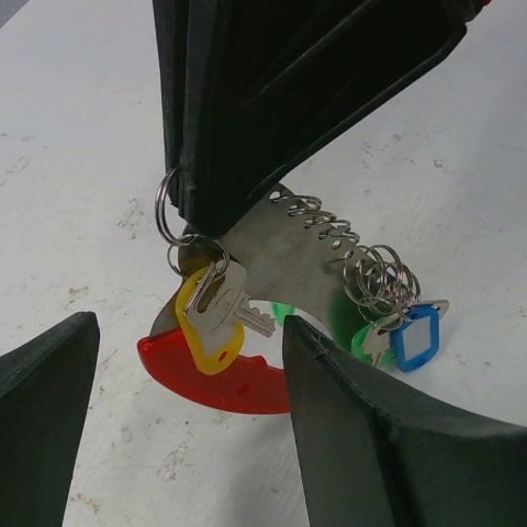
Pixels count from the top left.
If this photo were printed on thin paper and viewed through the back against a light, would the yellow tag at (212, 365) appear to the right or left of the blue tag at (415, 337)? Right.
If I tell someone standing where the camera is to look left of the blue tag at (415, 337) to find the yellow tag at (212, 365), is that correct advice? Yes.
